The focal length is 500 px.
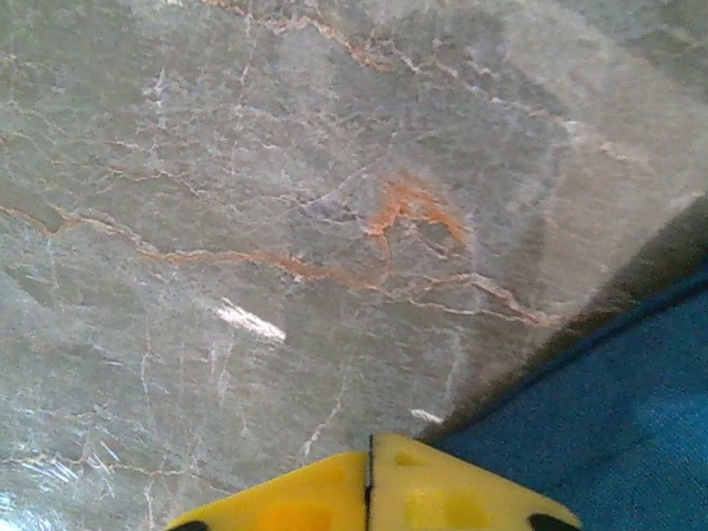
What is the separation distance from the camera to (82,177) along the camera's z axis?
95 millimetres

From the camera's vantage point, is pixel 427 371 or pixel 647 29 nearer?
pixel 647 29

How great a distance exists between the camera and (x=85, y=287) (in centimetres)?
10.2

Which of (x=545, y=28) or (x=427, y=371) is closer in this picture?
(x=545, y=28)

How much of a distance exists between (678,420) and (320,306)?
69 mm

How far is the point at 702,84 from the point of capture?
0.08 meters

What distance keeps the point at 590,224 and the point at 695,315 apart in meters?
0.02

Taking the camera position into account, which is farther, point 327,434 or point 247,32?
point 327,434

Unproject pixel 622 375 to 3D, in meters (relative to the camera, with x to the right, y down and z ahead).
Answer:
(0.049, 0.020, 0.089)

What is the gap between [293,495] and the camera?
0.229 feet

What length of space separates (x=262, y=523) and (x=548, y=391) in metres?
0.06

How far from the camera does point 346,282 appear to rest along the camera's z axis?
0.313 feet

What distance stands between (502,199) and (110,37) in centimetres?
7.3

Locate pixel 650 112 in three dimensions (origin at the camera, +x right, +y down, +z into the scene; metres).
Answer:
(0.048, -0.025, 0.080)

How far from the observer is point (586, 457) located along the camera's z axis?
9.3cm

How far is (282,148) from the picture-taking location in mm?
89

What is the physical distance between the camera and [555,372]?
3.69 inches

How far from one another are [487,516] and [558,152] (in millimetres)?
58

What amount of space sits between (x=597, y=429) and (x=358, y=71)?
0.08 metres

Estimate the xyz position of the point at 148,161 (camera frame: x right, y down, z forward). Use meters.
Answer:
(-0.038, -0.019, 0.092)

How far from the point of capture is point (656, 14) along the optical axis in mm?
76
